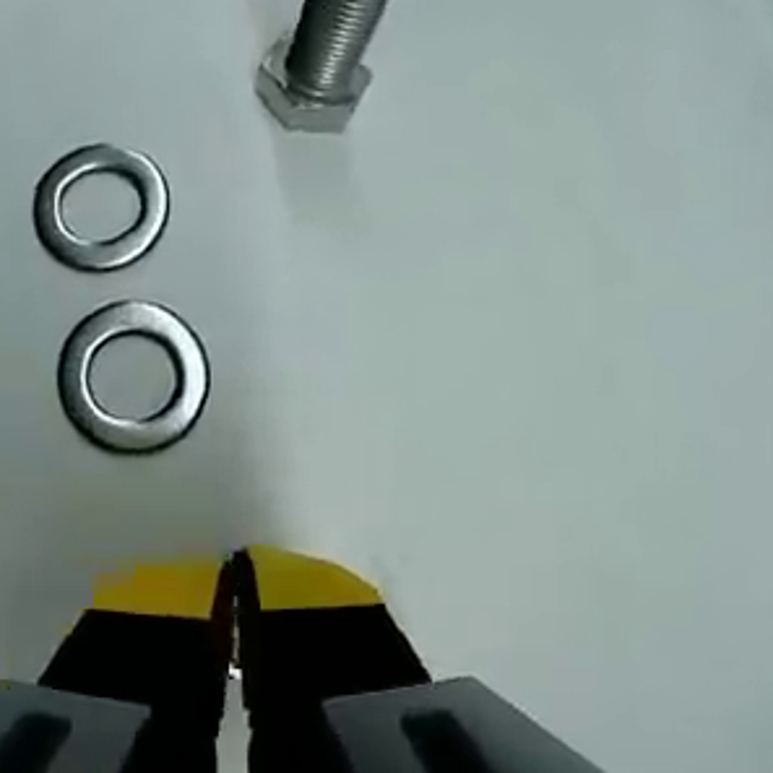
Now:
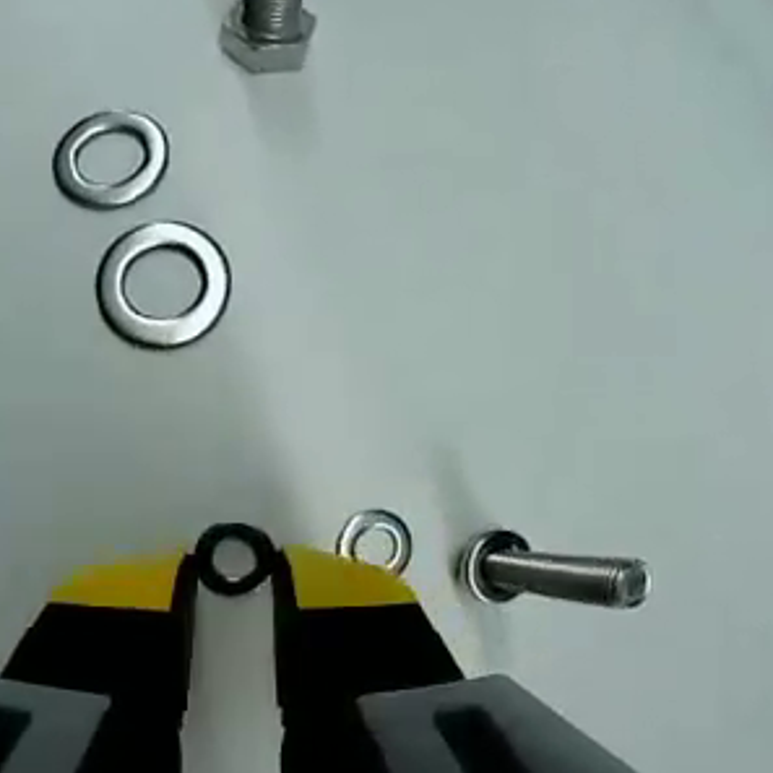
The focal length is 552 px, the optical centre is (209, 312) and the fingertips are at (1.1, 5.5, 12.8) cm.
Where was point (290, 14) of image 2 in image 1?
[343, 71]
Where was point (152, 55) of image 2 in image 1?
[174, 91]
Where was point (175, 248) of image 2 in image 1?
[154, 338]
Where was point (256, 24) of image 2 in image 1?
[301, 74]
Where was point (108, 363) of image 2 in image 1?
[60, 453]
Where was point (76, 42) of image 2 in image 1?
[96, 59]
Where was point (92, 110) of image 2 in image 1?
[90, 141]
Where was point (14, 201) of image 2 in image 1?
out of view
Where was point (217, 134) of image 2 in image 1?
[231, 194]
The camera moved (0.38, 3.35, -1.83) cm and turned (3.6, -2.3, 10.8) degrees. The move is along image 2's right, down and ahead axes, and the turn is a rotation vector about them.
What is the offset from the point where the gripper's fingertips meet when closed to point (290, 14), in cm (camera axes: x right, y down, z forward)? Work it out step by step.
In image 1: (343, 71)
Lens distortion: too large to triangulate
Depth by eye ≈ 15.6 cm
Right of the camera ≈ 2.6 cm
Down from the camera ≈ -9.5 cm
From the fingertips = (right, down, depth) − fingertips = (2.6, -9.5, 15.6) − (1.1, 5.5, 12.8) = (1.5, -15.0, 2.8) cm
Would the fingertips close on that exact spot? no
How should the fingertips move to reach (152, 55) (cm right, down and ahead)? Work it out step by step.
In image 1: (174, 91)
Lens distortion: too large to triangulate
Depth by eye ≈ 17.7 cm
Right of the camera ≈ -2.0 cm
Down from the camera ≈ -9.0 cm
From the fingertips = (right, down, depth) − fingertips = (-2.0, -9.0, 17.7) − (1.1, 5.5, 12.8) = (-3.1, -14.5, 4.9) cm
Would the fingertips close on that exact spot? no
